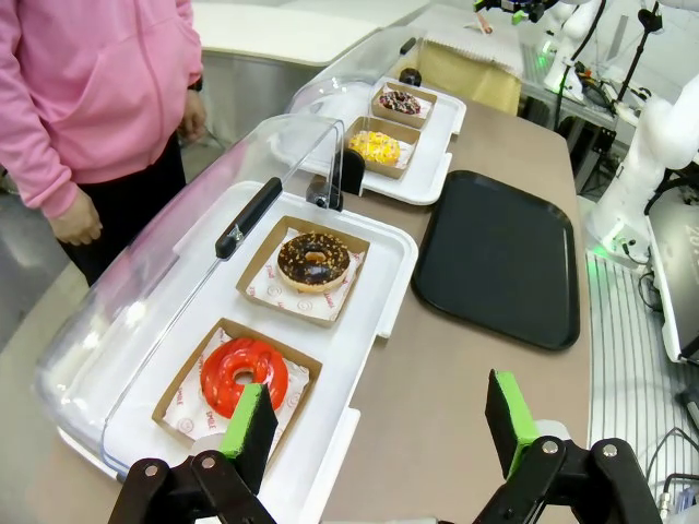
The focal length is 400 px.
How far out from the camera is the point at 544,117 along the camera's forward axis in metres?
1.78

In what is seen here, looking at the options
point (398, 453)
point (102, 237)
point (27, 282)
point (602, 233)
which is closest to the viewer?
point (398, 453)

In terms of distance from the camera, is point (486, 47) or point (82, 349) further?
point (486, 47)

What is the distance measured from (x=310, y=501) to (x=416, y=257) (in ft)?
1.15

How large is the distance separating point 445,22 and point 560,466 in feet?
6.48

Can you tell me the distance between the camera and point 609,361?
649 millimetres

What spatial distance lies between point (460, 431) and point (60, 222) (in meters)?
0.71

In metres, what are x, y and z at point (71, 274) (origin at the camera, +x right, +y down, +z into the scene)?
(-1.181, 0.028, 1.396)

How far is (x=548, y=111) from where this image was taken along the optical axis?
68.22 inches

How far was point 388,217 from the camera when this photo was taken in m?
0.63

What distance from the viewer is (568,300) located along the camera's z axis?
1.855 feet

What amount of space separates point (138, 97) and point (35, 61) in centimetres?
20.4

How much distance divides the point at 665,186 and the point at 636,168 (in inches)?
5.41

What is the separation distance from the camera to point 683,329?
58.1 centimetres

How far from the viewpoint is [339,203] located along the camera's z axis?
0.56 metres

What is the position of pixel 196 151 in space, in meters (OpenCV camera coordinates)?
(-0.752, -0.573, 1.789)

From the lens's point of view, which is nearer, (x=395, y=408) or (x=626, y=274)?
(x=395, y=408)

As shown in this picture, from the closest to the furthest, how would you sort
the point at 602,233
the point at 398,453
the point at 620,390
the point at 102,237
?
1. the point at 398,453
2. the point at 620,390
3. the point at 102,237
4. the point at 602,233

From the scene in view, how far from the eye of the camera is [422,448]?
0.40m

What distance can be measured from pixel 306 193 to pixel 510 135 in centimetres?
59.8

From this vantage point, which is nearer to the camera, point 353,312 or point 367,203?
point 353,312

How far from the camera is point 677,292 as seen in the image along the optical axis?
0.64 metres

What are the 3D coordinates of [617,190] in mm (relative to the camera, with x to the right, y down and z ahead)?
(663, -192, 810)
